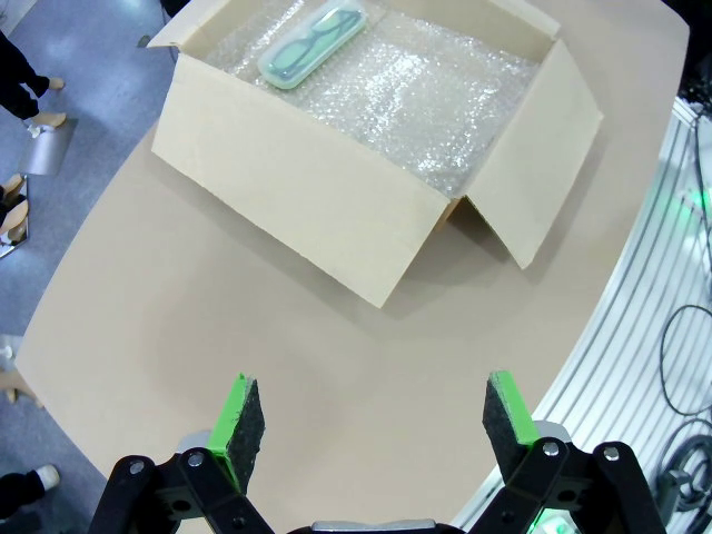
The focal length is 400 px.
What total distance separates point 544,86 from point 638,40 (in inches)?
14.45

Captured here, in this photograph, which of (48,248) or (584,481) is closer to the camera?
(584,481)

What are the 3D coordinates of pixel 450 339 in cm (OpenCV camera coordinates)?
(10.2, 7.2, 42.3)

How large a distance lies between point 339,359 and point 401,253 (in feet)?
0.447

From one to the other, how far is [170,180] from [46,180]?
1650mm

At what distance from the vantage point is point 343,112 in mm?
449

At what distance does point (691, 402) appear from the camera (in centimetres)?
52.2

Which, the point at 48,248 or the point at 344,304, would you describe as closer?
the point at 344,304

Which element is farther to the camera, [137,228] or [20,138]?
[20,138]

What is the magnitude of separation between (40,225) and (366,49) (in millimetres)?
1773

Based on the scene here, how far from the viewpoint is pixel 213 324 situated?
0.435m

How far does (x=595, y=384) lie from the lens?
0.540 metres

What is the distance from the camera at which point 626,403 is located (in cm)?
53.2

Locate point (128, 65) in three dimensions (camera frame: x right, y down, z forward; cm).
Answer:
(-111.3, -101.9, 156.8)

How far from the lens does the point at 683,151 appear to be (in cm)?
59.6

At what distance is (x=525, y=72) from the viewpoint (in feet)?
1.411

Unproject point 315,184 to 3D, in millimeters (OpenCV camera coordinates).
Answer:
(-39, -85, 379)

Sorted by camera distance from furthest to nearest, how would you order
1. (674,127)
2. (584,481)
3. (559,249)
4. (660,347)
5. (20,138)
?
(20,138)
(674,127)
(660,347)
(559,249)
(584,481)

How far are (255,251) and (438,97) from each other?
11.20 inches

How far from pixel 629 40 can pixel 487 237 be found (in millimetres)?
462

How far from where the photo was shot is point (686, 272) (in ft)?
1.849

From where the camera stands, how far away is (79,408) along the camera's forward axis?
1.391 ft

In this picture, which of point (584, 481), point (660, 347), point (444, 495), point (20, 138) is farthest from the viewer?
point (20, 138)
